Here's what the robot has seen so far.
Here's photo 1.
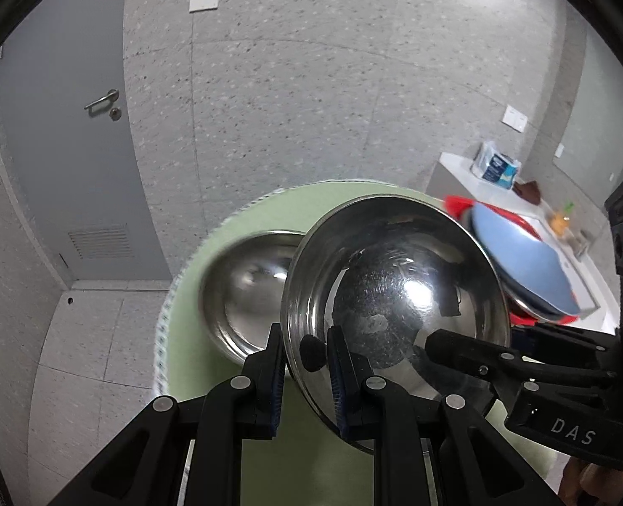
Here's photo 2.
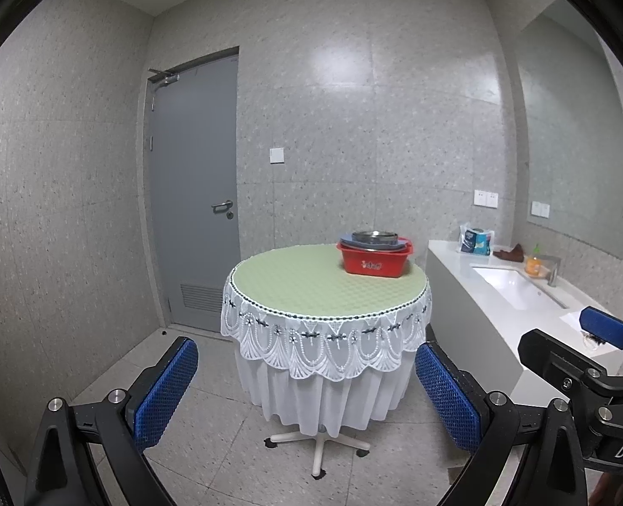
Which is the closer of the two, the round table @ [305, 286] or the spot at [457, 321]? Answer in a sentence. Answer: The round table @ [305, 286] is closest.
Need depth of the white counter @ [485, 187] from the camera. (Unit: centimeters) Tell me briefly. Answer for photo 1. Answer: Estimated at 100.7 cm.
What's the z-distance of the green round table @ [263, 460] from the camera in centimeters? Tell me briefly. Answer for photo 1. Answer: Somewhere near 17.2 cm.
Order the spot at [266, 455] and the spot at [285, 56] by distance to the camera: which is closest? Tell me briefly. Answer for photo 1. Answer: The spot at [266, 455], it seems.
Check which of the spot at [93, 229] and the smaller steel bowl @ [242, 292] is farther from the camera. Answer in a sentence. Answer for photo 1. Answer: I think the spot at [93, 229].
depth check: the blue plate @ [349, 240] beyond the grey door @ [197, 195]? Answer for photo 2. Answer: no
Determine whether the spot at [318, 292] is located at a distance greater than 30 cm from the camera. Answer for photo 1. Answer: no
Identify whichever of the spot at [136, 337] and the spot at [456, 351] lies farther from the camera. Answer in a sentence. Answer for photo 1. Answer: The spot at [136, 337] is further.
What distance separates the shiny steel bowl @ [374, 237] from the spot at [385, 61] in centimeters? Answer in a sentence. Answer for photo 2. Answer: I get 115.3 cm.
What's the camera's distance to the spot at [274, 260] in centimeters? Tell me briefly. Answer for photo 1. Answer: 21.9 cm.
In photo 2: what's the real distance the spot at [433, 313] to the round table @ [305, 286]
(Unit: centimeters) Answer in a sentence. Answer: They're about 83.1 cm apart.
